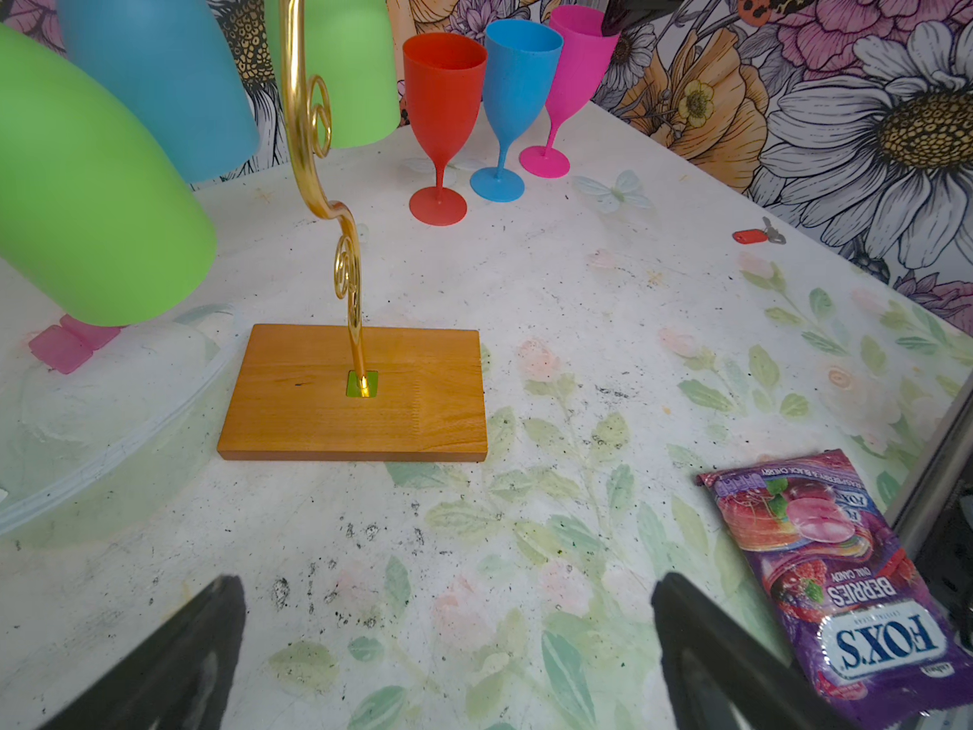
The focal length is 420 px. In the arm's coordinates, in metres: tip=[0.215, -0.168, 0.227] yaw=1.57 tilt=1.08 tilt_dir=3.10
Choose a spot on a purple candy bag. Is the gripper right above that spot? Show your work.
Purple candy bag: at (884, 662)
Going straight down, the gripper lands at: (426, 650)
Offset right in the image ≈ 0.300 m
Offset up in the image ≈ -0.007 m
Image right, in the arm's axes = (cos(yaw), sin(yaw)) = (cos(1.57), sin(1.57)) = (0.001, 1.000)
Image up, in the arm's axes = (-sin(yaw), cos(yaw)) = (-1.000, 0.001)
Move = offset right · image right + offset up · image up = 0.300 · (0.001, 1.000) + (-0.007) · (-1.000, 0.001) = (0.007, 0.300) m
New position = tip + move = (0.215, -0.168) + (0.007, 0.300) = (0.222, 0.132) m
Distance to move = √(0.007² + 0.300²) = 0.300 m
Lined up (within 0.02 m)? 0.300 ≥ 0.02, so no
